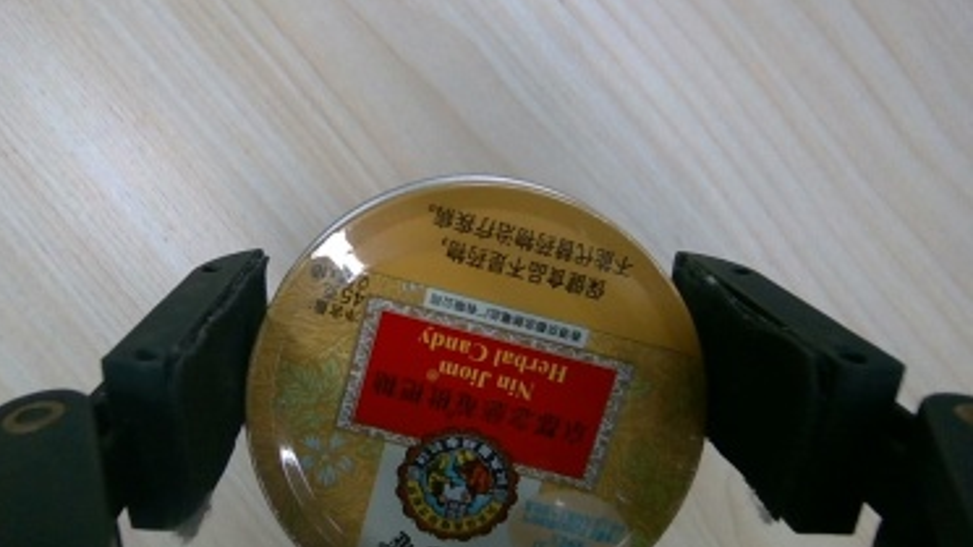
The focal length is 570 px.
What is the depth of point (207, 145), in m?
0.157
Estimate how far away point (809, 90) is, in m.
0.171
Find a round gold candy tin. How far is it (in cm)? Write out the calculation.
Position in the image: (477, 367)
Opposite edges: (252, 371), (702, 371)
Size in pixels = 702 - 252 = 450 px
True size ≈ 6.0 cm
Distance = focal length × true size / size in pixels = 570 × 6.0 / 450 = 7.6 cm
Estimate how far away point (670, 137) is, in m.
0.168
